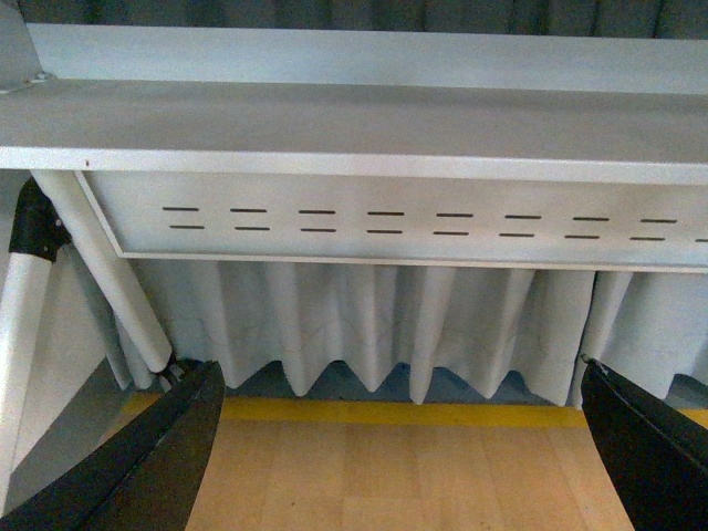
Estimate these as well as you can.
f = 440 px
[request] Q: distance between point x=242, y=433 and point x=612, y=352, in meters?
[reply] 0.661 m
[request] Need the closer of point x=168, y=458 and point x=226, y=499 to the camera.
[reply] Point x=168, y=458
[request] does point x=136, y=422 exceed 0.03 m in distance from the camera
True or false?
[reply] True
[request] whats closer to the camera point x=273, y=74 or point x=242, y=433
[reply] Point x=273, y=74
